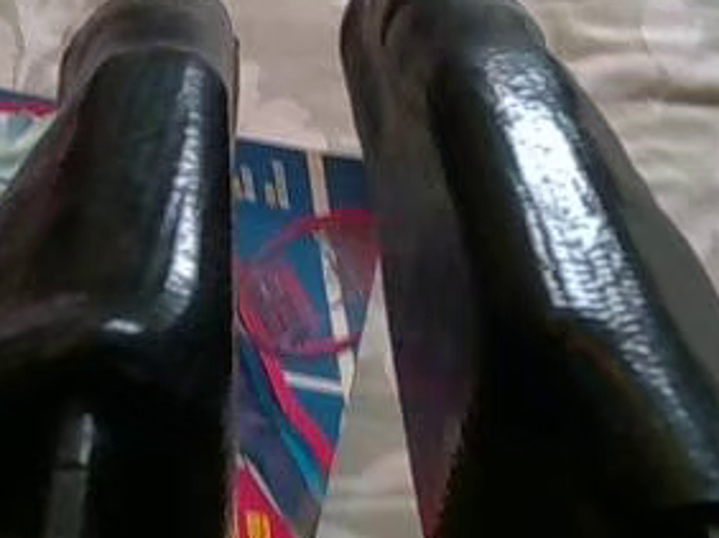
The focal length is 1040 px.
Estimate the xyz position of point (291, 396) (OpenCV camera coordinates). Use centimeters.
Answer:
(-2.0, 3.5, 28.6)

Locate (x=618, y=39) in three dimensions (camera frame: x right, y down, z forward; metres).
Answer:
(0.101, -0.091, 0.402)

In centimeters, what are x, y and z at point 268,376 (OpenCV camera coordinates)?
(-2.6, 3.0, 28.7)

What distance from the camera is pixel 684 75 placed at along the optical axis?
1.299 feet

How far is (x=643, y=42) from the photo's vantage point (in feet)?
1.326

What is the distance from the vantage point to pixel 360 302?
12.01 inches

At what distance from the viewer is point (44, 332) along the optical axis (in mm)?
73

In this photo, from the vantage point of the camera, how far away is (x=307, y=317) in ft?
0.981

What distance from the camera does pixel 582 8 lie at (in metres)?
0.410

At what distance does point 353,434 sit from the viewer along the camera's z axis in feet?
0.970

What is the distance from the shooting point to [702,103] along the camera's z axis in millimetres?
388

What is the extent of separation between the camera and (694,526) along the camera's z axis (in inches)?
3.00
